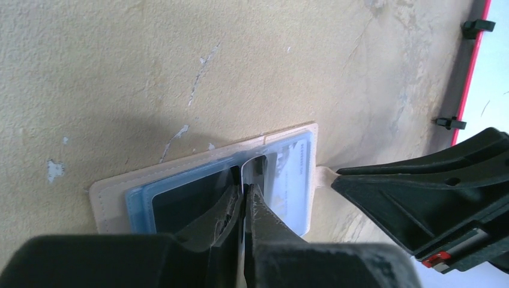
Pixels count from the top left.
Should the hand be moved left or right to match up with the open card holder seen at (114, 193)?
Left.

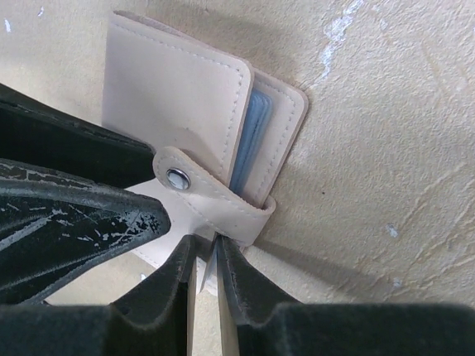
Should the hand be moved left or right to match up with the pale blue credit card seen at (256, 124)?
Right.

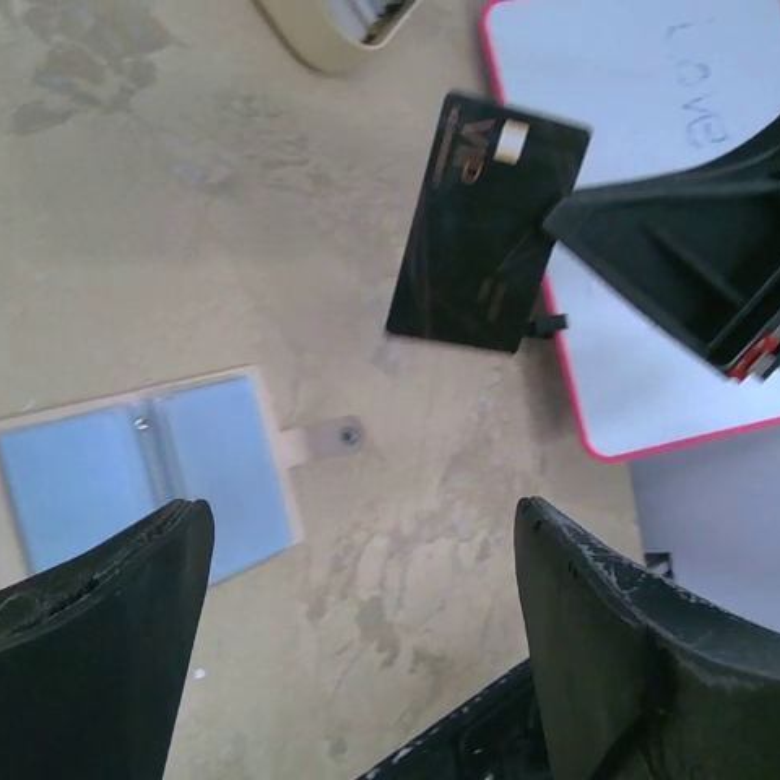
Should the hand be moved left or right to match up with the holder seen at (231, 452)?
Left.

